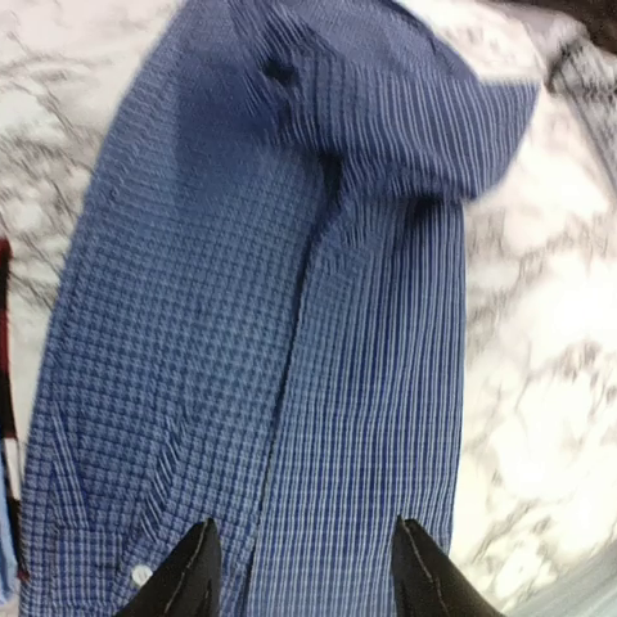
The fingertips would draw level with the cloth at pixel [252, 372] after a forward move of 157 millimeters.
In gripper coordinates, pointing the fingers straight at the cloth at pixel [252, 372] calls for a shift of 31 millimeters left and 50 millimeters down.
